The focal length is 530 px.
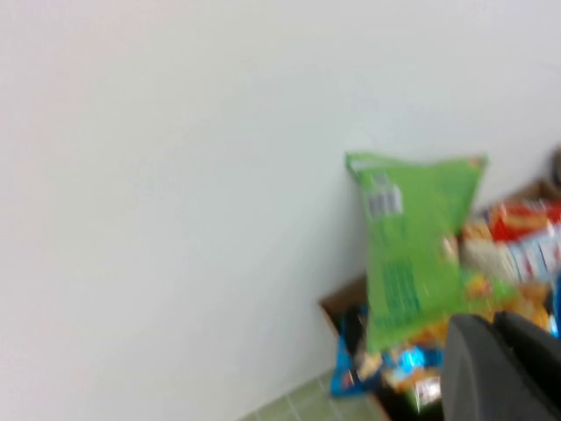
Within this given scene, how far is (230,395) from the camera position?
0.70 m

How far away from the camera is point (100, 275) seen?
0.50 metres

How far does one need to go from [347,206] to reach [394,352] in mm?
155

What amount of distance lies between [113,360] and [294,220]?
0.829ft

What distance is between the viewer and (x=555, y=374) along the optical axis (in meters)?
0.09

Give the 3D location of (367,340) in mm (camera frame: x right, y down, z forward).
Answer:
(82, 112, 486)

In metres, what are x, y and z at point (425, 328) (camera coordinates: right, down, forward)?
(0.133, 0.099, 0.480)

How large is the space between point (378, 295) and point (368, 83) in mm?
189

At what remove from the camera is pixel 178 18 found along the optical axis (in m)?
0.38

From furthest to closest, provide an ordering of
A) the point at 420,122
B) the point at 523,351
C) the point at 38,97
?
the point at 420,122 → the point at 38,97 → the point at 523,351

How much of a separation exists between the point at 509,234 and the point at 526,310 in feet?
0.26

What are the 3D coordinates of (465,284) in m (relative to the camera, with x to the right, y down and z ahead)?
(0.168, 0.059, 0.476)

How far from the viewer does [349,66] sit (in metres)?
0.46

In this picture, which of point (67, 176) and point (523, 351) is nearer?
point (523, 351)

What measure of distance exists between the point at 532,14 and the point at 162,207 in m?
0.38

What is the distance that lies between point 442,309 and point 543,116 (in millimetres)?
265

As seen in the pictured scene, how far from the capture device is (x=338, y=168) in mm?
523

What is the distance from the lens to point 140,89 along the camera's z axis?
0.40 m

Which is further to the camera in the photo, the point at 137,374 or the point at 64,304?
the point at 137,374

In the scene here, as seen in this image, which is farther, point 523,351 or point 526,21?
point 526,21

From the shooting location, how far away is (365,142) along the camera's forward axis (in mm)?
515

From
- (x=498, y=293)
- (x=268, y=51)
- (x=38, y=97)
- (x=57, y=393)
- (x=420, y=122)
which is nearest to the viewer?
(x=38, y=97)

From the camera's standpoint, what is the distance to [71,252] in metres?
0.47
